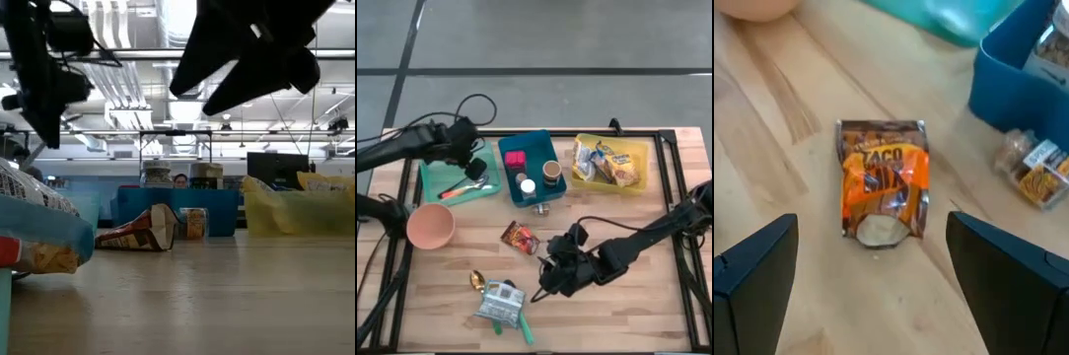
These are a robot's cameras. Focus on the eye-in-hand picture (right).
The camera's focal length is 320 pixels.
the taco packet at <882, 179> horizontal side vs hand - right
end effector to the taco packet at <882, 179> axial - 5 in
